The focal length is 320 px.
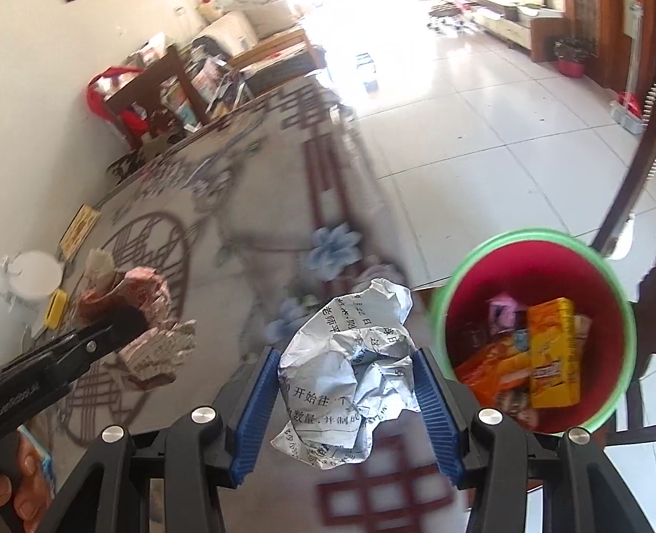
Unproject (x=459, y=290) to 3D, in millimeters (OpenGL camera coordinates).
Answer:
(149, -27, -340)

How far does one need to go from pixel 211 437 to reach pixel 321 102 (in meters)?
0.546

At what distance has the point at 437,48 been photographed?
205.9cm

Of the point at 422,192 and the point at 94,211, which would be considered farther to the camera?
the point at 422,192

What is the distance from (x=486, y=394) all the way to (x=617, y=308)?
0.628ft

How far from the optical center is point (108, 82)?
0.938 meters

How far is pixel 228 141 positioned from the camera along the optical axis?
1.811 feet

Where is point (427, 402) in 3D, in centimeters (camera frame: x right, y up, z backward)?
(3.2, -4.4, -9.3)

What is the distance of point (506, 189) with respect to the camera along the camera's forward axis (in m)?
1.143

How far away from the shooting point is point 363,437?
0.382ft

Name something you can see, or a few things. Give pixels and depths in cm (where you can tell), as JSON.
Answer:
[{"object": "yellow box", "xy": [553, 352], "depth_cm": 29.4}, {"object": "crumpled white printed paper", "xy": [352, 368], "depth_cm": 11.7}, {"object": "white cup", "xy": [36, 272]}]

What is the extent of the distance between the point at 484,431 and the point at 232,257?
344 millimetres

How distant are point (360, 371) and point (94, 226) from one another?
0.842 meters

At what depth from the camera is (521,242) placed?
0.323 m

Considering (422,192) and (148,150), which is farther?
(422,192)

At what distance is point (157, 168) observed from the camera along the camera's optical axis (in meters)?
0.642

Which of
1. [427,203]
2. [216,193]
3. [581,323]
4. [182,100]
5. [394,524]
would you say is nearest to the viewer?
[394,524]

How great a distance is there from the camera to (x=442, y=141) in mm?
1424
